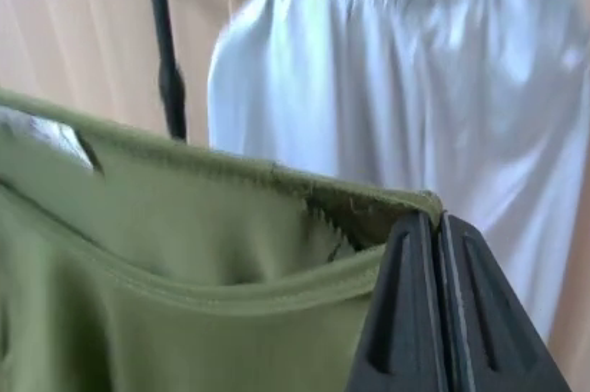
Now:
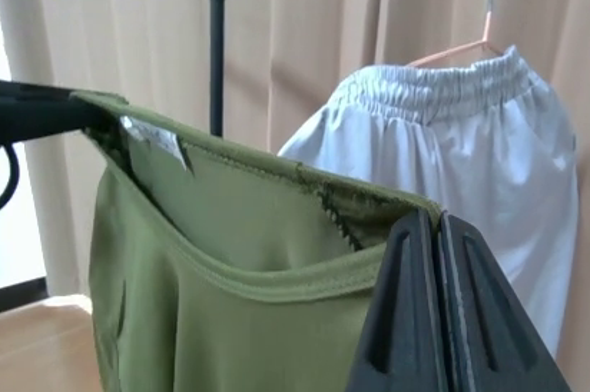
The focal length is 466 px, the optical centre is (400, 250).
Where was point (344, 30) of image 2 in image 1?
out of view
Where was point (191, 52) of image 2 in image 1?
out of view
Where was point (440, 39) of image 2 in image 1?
out of view
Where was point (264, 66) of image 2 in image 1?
out of view
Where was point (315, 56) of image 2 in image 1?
out of view
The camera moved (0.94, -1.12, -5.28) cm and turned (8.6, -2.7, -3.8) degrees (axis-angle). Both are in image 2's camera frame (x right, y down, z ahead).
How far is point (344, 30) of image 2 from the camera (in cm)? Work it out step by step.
Same point in image 1: out of view, so can't triangulate
Depth ≈ 65.5 cm
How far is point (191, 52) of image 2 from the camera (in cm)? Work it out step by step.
Same point in image 1: out of view, so can't triangulate
Depth ≈ 79.5 cm
